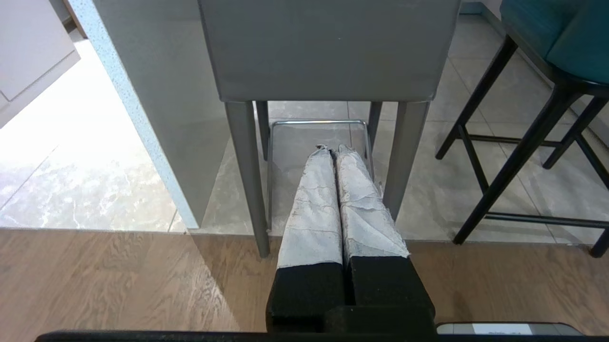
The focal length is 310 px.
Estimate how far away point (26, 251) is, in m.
0.961
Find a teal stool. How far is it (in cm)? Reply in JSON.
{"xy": [557, 29], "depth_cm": 58.9}
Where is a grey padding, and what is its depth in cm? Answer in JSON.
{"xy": [329, 49], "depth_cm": 47.9}
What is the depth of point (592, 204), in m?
1.050
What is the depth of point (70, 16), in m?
1.999
